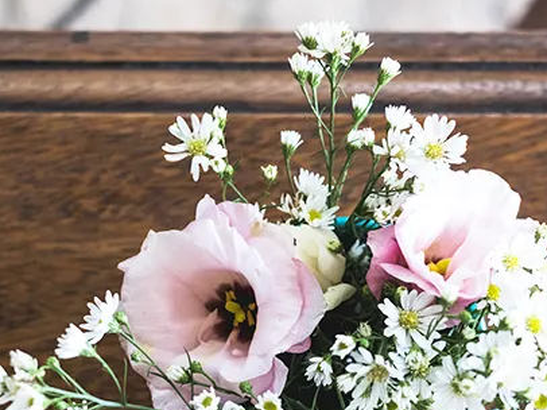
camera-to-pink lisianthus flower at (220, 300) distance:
54.3 cm
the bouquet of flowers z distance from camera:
51.6 cm
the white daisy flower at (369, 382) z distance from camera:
52.1 cm
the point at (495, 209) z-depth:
51.5 cm
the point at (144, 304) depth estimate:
53.2 cm
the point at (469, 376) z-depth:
50.8 cm
